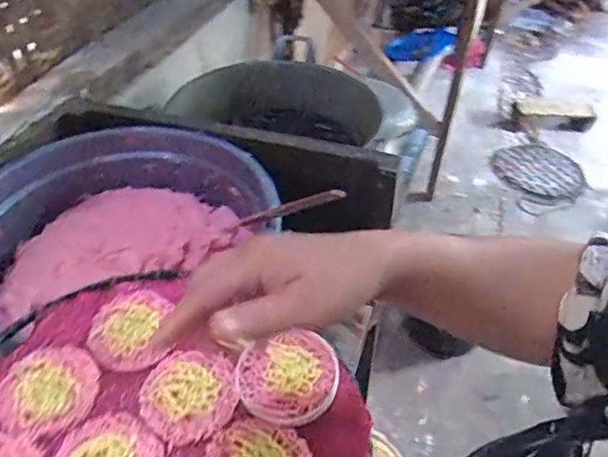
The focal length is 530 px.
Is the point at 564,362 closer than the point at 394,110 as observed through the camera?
Yes

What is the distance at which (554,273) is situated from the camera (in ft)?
1.21

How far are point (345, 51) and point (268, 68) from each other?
0.76 meters

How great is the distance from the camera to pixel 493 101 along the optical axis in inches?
108.06

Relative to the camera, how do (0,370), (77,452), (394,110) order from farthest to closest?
(394,110), (0,370), (77,452)

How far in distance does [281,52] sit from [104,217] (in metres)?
0.76

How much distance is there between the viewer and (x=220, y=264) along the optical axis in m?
0.30

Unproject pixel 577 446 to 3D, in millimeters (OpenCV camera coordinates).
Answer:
(134, 107, 271)

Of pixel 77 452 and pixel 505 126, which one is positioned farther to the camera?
pixel 505 126

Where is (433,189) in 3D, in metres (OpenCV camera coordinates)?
(0.511, -0.155, 2.122)

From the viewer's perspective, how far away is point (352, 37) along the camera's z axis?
1883mm

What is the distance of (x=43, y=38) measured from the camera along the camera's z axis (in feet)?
3.57

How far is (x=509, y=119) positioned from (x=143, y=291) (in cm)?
235.0

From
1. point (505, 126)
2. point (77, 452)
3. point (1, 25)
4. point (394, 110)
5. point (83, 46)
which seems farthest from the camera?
point (505, 126)

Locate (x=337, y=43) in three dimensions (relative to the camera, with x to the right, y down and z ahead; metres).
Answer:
(0.122, -0.668, 1.911)

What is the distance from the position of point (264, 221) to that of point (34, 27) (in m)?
0.75

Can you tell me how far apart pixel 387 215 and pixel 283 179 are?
0.531 ft

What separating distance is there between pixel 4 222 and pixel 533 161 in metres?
2.18

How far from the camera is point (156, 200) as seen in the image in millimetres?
818

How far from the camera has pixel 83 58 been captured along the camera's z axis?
3.910 ft

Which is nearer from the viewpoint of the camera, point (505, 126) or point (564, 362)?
point (564, 362)

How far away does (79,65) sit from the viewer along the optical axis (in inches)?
46.98

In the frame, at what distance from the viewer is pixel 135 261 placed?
74.7cm
